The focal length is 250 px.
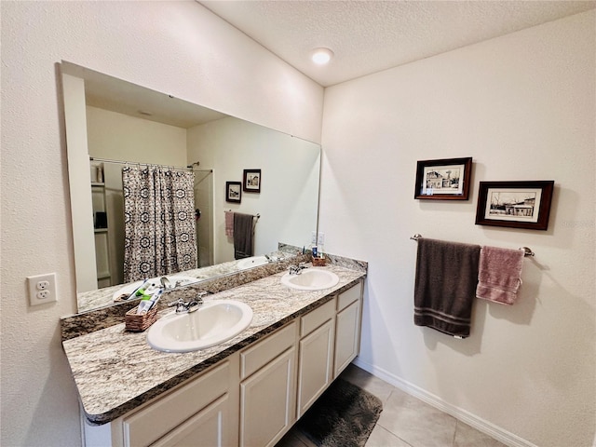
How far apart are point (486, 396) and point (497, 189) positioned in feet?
4.48

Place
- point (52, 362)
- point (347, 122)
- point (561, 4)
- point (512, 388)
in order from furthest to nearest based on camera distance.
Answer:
1. point (347, 122)
2. point (512, 388)
3. point (561, 4)
4. point (52, 362)

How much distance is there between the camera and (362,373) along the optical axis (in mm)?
2191

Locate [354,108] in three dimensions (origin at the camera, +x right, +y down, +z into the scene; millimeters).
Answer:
(480, -980, 2121)

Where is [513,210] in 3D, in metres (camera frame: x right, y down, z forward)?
(1.28, -0.07, 1.48)

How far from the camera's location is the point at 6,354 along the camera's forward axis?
3.08 ft

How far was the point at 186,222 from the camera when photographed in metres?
1.53

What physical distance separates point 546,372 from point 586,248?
2.47 feet

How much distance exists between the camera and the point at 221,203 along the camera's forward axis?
1.72 metres

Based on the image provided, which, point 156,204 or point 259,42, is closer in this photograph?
point 156,204

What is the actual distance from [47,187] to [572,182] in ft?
8.19

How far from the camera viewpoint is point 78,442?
3.70ft

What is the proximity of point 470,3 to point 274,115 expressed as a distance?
1.26 metres

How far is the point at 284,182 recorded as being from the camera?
7.09 feet

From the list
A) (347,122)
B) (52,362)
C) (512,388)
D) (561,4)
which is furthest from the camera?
(347,122)

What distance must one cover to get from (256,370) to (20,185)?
48.7 inches

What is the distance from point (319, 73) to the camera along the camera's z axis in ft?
6.68

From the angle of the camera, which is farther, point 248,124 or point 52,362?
point 248,124

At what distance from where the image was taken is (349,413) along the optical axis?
177 centimetres

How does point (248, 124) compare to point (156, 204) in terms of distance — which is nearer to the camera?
point (156, 204)

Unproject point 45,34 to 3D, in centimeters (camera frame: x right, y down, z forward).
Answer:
(-95, -71, 93)

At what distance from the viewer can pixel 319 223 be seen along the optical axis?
242 cm

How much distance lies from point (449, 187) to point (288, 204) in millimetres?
1230
